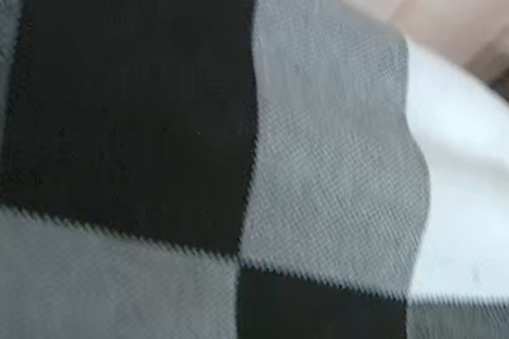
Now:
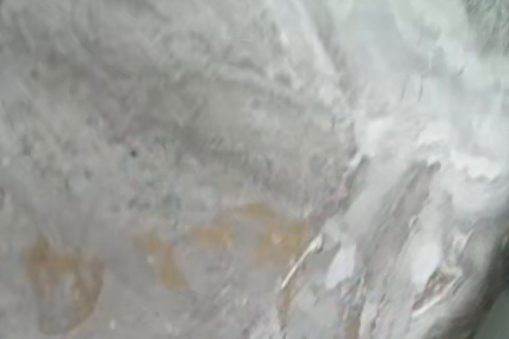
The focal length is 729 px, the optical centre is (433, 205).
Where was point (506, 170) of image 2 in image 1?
out of view
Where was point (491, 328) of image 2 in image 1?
out of view
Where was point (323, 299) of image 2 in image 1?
out of view
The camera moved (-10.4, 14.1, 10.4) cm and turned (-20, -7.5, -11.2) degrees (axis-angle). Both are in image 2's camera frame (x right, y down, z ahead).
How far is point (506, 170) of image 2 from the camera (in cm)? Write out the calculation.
In image 1: out of view, so can't triangulate
Depth ≈ 21.1 cm
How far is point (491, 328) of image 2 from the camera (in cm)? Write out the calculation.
In image 1: out of view, so can't triangulate
Depth ≈ 19.1 cm
